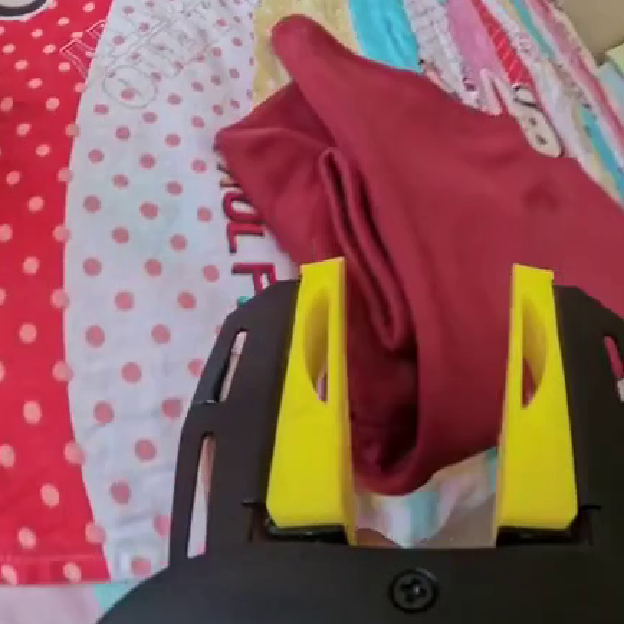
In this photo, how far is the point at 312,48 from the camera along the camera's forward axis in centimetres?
28.3

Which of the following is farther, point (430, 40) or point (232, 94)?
point (430, 40)

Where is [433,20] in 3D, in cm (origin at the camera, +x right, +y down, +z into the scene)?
(17.6, -49.2, 55.7)

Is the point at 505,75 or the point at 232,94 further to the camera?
the point at 505,75

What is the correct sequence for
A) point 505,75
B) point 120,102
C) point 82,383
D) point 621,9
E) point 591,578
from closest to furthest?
point 591,578
point 82,383
point 120,102
point 505,75
point 621,9

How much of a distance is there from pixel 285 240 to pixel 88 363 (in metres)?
0.128

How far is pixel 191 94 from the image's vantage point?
0.259 metres

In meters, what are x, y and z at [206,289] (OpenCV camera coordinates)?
(-0.057, -0.011, 0.220)

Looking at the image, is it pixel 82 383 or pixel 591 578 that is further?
pixel 82 383

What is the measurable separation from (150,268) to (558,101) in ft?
2.995

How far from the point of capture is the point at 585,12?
4.870ft

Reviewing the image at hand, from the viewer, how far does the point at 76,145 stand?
0.700ft

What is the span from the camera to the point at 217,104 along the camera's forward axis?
26.8 cm

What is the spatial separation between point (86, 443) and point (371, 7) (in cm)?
57.0

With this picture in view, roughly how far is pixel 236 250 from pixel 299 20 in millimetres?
215

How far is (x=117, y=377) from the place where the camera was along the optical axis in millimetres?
185

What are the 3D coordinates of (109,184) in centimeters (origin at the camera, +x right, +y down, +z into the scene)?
(-11.7, -6.7, 21.5)

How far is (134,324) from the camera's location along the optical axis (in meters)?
0.197

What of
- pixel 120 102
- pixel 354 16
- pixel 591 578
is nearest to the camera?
pixel 591 578

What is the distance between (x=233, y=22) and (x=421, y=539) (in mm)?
440

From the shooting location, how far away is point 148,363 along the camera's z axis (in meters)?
0.194

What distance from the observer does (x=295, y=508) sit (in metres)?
0.069
